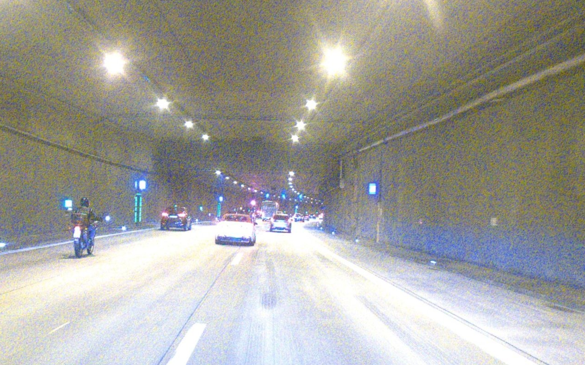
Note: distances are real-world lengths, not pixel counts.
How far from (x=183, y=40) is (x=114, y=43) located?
2.22 metres

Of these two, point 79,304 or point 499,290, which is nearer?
point 79,304

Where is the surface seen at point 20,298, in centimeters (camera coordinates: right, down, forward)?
(-467, 190, 1269)

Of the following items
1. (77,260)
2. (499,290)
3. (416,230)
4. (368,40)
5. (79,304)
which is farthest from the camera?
(416,230)

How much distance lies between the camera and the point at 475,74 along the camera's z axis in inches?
843

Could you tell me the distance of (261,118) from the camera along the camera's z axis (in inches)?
1672

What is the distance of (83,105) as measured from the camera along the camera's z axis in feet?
117

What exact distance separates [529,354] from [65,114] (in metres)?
30.8

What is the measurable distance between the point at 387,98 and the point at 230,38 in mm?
13388

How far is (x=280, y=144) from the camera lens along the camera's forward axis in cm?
6565

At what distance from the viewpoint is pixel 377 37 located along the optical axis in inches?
757

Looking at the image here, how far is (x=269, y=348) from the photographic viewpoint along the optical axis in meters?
8.29

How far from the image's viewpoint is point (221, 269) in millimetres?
19823

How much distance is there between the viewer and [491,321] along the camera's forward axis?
10890 millimetres

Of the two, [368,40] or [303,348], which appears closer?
[303,348]

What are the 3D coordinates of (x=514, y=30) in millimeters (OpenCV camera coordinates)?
(5368, -3506, 18136)

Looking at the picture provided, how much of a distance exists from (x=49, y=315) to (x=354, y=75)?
1702cm

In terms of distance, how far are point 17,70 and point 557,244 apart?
726 inches

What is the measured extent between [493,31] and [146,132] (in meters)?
38.4

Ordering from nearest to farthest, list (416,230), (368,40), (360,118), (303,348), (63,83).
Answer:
1. (303,348)
2. (368,40)
3. (63,83)
4. (416,230)
5. (360,118)

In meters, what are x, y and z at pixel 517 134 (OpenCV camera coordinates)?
(5.86, -1.20, 19.51)

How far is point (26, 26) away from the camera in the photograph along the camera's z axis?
18641 millimetres
